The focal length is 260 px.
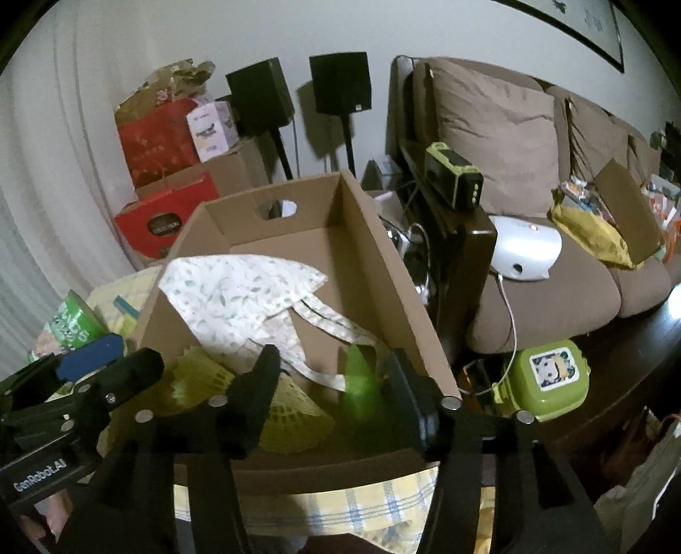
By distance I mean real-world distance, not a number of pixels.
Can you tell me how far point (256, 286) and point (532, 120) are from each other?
965mm

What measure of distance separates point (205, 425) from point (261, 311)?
0.20m

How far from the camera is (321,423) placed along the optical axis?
0.572 feet

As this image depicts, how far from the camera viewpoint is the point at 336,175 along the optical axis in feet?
1.14

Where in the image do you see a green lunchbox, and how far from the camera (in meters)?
(545, 379), 0.430 meters

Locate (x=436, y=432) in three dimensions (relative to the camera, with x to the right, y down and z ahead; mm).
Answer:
(32, 47, 68)

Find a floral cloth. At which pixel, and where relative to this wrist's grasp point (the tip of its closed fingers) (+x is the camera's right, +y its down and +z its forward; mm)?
(238, 294), offset (-96, -24, 121)

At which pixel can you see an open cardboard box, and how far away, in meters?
(383, 264), 0.207 meters

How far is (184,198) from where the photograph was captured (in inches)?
22.30

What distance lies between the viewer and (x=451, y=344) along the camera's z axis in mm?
557

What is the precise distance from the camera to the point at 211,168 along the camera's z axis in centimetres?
59.9

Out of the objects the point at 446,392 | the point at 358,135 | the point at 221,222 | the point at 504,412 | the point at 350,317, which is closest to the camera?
the point at 446,392

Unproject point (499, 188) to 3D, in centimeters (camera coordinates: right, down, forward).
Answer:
(49.8, -28.1, 64.4)

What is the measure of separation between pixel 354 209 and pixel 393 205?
1.499ft

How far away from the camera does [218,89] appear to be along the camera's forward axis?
2.313ft

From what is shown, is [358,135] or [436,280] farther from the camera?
[358,135]

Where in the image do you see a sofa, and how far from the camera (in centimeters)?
(532,213), 65.3 centimeters

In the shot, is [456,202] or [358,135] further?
[358,135]

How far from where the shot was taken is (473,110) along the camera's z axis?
1.880ft

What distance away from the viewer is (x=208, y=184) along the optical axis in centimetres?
58.9

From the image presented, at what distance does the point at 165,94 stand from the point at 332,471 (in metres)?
0.82

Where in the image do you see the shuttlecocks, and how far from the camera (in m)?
[290,409], 0.166 m
